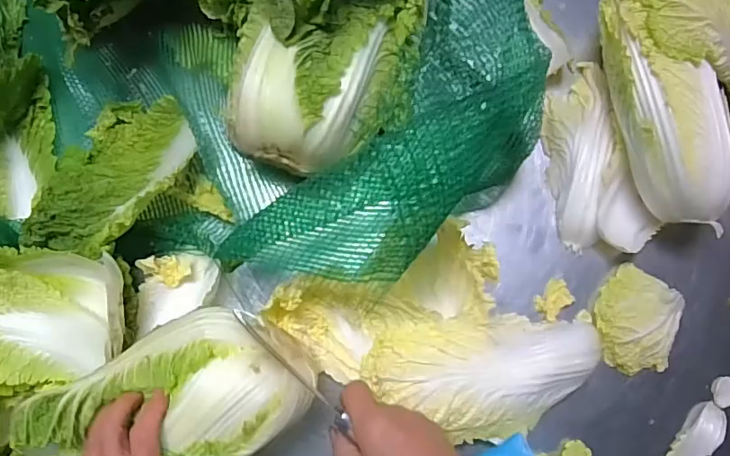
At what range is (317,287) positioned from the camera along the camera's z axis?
443mm

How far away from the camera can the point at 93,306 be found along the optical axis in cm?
48.2

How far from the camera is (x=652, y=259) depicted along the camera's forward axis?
0.49 metres

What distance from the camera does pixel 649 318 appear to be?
0.44 meters

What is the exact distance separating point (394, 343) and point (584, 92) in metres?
0.30

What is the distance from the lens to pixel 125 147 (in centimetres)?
51.0

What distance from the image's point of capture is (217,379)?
14.35 inches

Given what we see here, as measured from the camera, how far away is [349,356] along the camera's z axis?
18.45 inches

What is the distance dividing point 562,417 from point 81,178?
1.690 ft

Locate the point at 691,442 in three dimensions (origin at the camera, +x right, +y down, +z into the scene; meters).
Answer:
(0.333, 0.190, 0.445)

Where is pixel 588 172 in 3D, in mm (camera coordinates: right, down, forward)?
(207, -57, 479)

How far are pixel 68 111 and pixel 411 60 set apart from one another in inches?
13.98

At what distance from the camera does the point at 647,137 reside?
42.5 cm

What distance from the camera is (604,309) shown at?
466 mm

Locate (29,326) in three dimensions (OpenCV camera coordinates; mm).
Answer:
(-330, 90, 465)
